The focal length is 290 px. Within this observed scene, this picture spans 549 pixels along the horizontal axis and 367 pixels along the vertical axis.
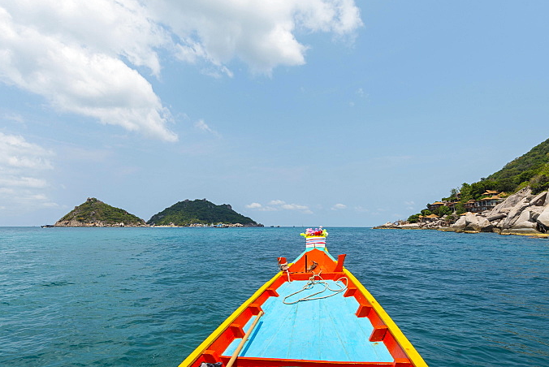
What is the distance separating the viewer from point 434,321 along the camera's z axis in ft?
30.7

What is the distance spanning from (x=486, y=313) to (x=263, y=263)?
1506 centimetres

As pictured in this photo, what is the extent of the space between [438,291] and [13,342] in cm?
1565

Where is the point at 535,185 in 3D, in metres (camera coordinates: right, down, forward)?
(47.36, 0.65, 56.50)

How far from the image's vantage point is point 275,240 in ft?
168

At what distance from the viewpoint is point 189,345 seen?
742 centimetres

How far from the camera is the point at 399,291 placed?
13.3m

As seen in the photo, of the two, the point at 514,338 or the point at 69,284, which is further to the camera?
the point at 69,284

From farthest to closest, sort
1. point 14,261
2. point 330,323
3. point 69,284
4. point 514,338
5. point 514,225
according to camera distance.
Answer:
point 514,225 > point 14,261 > point 69,284 > point 514,338 > point 330,323

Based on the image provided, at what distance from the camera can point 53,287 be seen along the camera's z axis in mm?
13602

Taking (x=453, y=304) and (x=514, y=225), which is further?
(x=514, y=225)

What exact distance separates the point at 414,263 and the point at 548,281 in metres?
8.30

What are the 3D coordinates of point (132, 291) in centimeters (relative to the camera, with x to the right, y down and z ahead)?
(-661, 506, 1276)

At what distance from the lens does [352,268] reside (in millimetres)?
20416

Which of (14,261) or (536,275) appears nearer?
(536,275)

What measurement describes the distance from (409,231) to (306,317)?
3349 inches

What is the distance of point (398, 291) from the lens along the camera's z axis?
13337 mm

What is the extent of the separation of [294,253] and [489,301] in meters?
19.2

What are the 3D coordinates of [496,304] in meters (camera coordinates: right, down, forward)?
(8.17, 4.55, 11.34)

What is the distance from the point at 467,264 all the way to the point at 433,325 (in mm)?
14806

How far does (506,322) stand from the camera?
934 cm

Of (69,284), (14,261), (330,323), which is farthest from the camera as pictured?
(14,261)

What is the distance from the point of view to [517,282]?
1486cm
